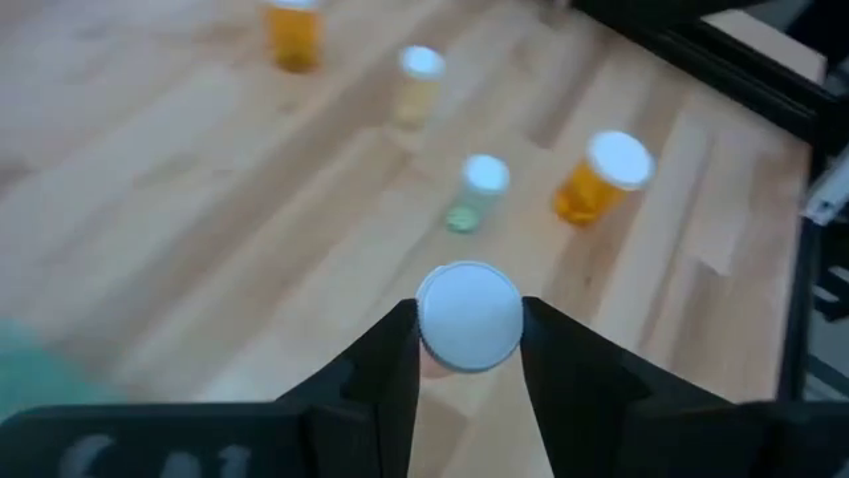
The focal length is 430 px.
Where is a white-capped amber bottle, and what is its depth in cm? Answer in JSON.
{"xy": [422, 64], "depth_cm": 30.0}
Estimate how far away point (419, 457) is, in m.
0.247
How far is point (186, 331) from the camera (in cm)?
25.1
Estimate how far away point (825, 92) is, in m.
0.457
